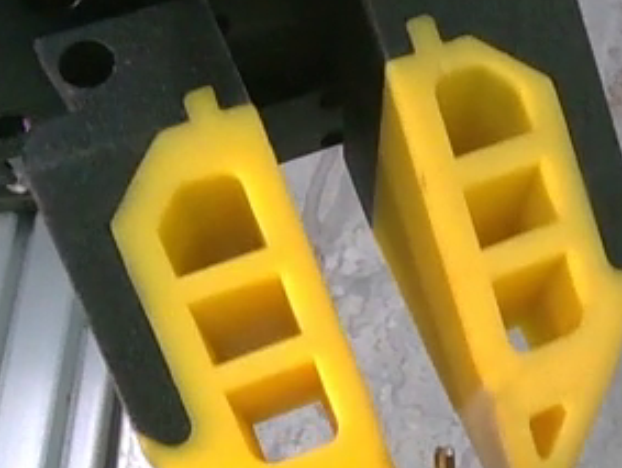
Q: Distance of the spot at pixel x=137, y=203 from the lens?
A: The spot at pixel x=137, y=203 is at a depth of 10.1 centimeters.
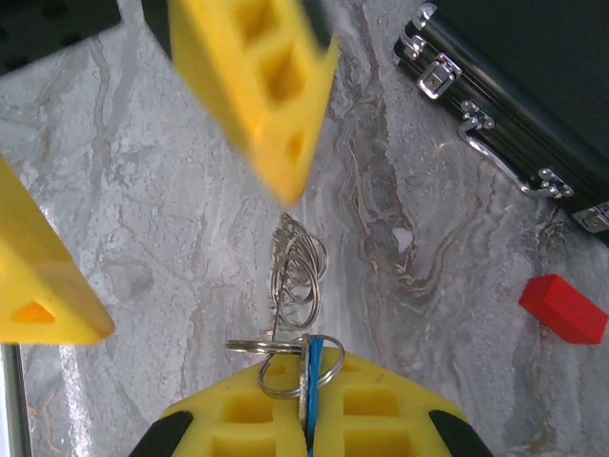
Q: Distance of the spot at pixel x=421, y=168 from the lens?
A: The spot at pixel x=421, y=168 is at a depth of 34.6 centimeters.
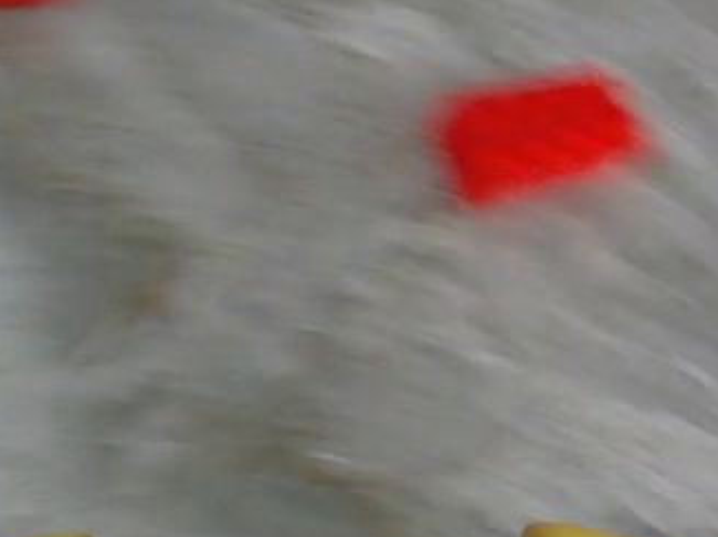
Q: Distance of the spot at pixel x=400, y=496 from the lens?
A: The spot at pixel x=400, y=496 is at a depth of 22.9 centimeters.
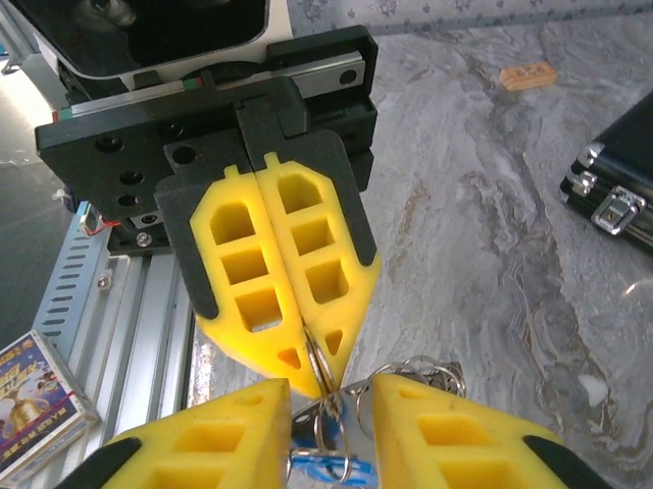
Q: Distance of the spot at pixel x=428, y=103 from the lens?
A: The spot at pixel x=428, y=103 is at a depth of 48.6 centimeters.
